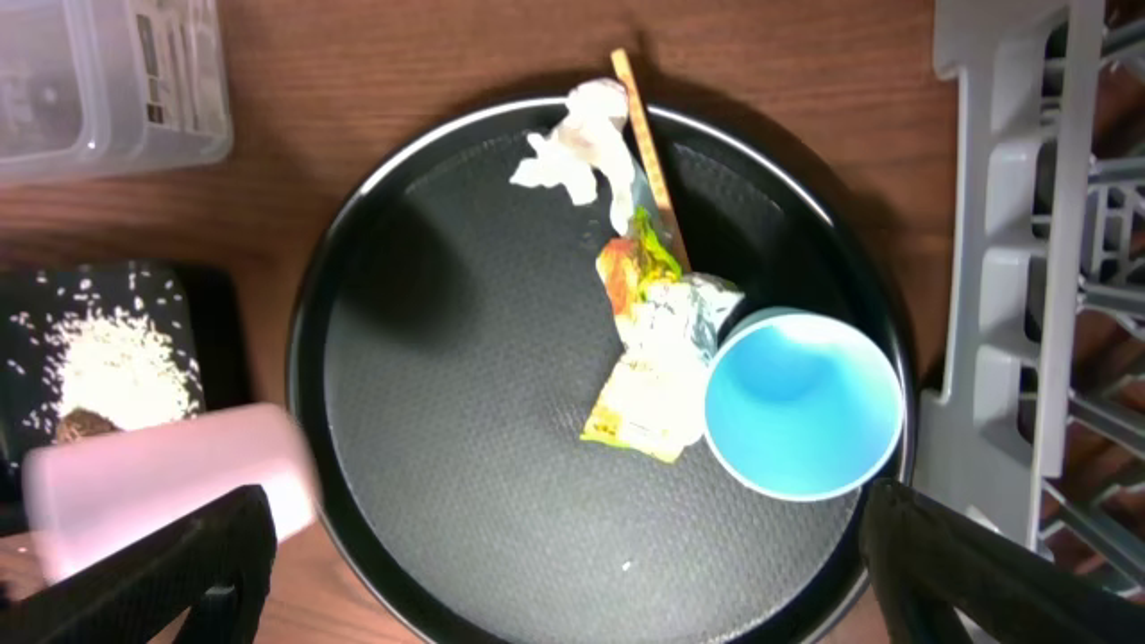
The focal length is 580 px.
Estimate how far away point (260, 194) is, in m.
0.37
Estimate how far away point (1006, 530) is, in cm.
21.8
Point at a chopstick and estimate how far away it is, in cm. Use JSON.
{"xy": [621, 65], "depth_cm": 27.7}
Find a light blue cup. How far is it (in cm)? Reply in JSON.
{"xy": [805, 405], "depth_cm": 29.0}
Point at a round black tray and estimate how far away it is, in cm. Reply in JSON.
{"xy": [523, 535], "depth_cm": 36.5}
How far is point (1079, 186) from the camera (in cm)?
18.4
